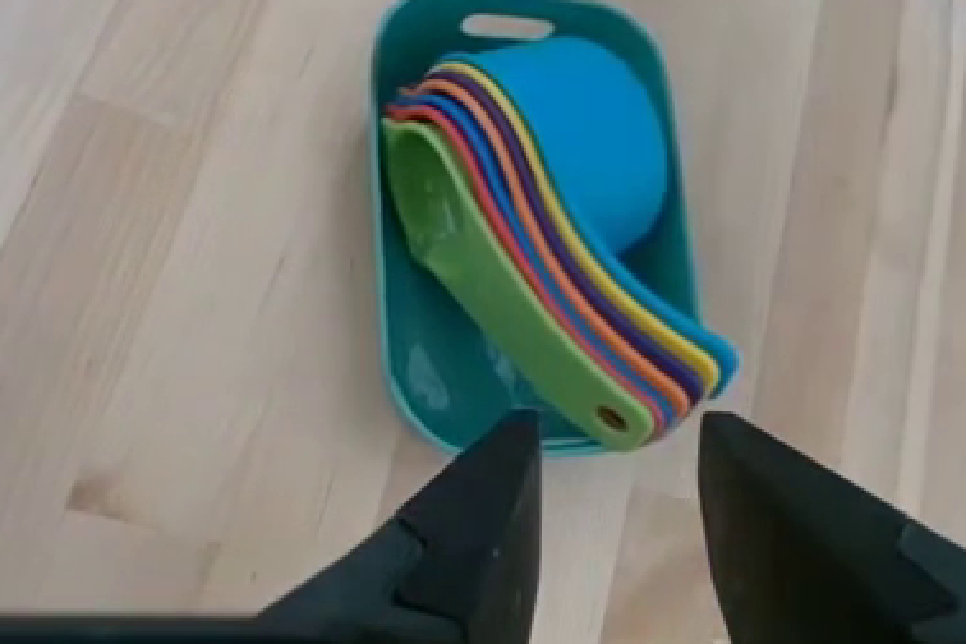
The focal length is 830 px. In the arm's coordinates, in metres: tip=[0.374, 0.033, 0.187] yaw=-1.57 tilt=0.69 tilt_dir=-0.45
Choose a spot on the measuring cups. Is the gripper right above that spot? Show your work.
Measuring cups: pixel (545, 205)
Spot straight below the gripper: (382, 485)
Error right in the image ≈ 0.029 m
Error up in the image ≈ 0.078 m
Image right, in the arm's axes = (cos(yaw), sin(yaw)) = (cos(-1.57), sin(-1.57)) = (0.001, -1.000)
Image up, in the arm's axes = (-sin(yaw), cos(yaw)) = (1.000, 0.001)
Move = error right * image right + error up * image up = 0.029 * (0.001, -1.000) + 0.078 * (1.000, 0.001) = (0.078, -0.029) m
Goal = tip + move = (0.374, 0.033) + (0.078, -0.029) = (0.452, 0.004) m
Length of the move = sqrt(0.078^2 + (-0.029)^2) = 0.083 m
Lined up (within 0.02 m)? 0.083 >= 0.02, so no
